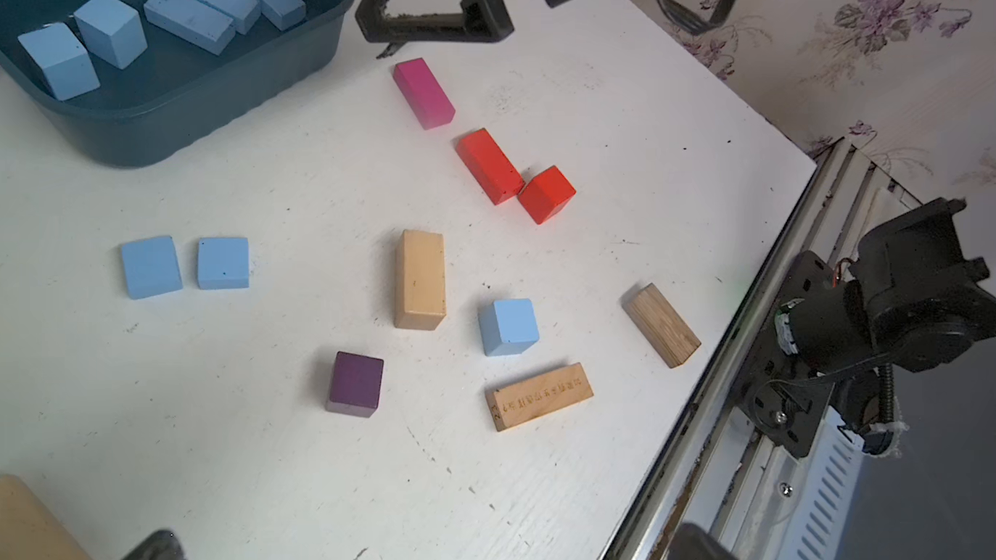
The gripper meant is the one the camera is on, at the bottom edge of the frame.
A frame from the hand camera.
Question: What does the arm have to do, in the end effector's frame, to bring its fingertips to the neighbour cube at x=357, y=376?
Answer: 43 mm to the left, 96 mm down, 174 mm forward

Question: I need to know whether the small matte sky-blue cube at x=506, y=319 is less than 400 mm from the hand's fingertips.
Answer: yes

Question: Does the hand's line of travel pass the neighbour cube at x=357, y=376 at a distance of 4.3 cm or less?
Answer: no

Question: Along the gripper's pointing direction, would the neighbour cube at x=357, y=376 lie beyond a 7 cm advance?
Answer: yes

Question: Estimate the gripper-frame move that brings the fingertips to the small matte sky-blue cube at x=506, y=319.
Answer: 54 mm to the right, 90 mm down, 225 mm forward

